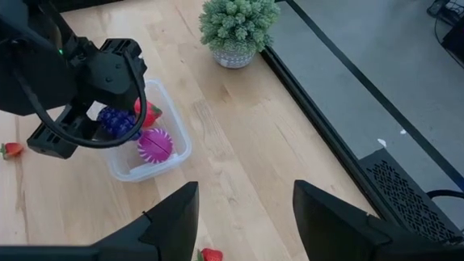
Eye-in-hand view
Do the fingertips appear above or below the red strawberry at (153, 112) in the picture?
Below
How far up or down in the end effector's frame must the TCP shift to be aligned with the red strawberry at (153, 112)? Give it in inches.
1.7 inches down
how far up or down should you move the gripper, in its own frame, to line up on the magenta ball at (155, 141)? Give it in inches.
3.0 inches down
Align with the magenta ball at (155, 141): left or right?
Left
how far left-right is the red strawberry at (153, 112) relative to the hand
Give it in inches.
4.8 inches to the left
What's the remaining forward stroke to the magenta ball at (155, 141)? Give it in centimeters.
About 27.8 centimeters
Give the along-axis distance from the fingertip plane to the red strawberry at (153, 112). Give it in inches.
About 13.1 inches
